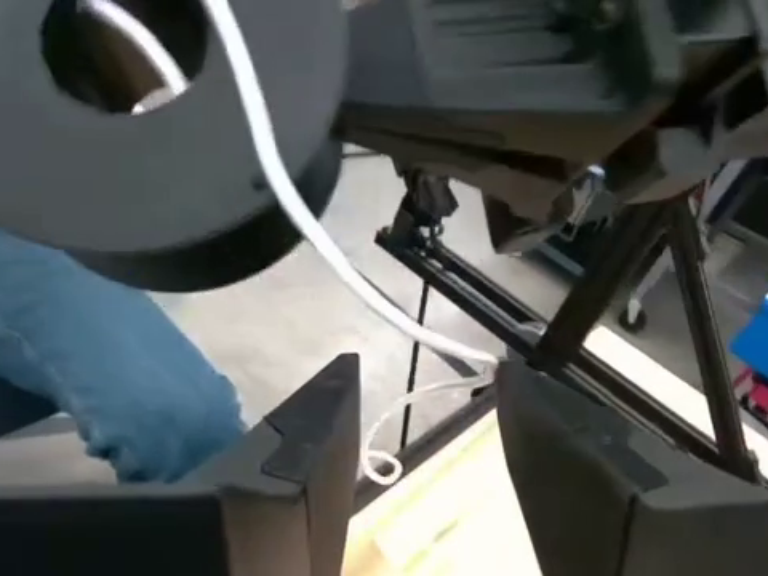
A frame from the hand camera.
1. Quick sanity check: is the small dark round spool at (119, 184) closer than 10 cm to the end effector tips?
yes
